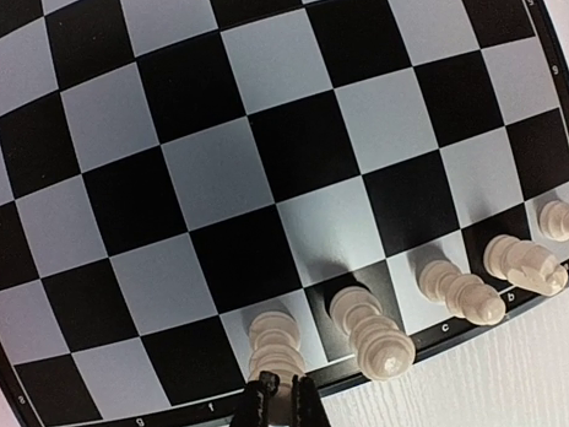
Q: Checking: how far is the surface at column 524, row 350 from my camera right now?
A: 17.4 centimeters
Q: What's the camera depth reading for the surface at column 265, row 104?
A: 13.9 centimeters
Q: More than 27 centimeters between the camera and the surface at column 314, row 270?
A: no
Q: Say how far the surface at column 265, row 104 is from the surface at column 314, row 270.
A: 6.0 centimeters
Q: The surface at column 304, row 387 or the surface at column 305, row 215, farther from camera?
A: the surface at column 305, row 215
Q: how far away is the surface at column 546, row 34 from the camera in this shot
A: 14.4 centimeters
Q: Tell me the distance from the camera to the surface at column 226, row 368.
A: 14.8 centimeters
Q: Find the real distance, not the image one, between the surface at column 304, row 387 and the surface at column 546, row 34.
A: 16.7 centimeters
